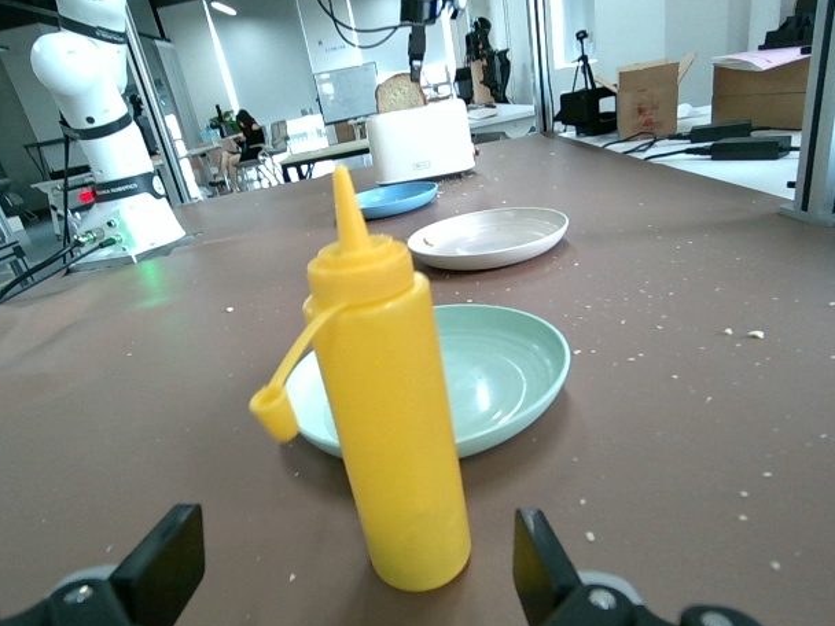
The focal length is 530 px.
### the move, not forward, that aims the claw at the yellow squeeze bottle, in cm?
0.2 cm right, 5.5 cm up

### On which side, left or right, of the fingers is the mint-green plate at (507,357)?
right

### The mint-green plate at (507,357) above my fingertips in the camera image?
yes

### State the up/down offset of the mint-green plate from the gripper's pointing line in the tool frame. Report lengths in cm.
1.0 cm up

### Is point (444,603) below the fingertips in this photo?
yes

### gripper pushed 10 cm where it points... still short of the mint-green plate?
yes

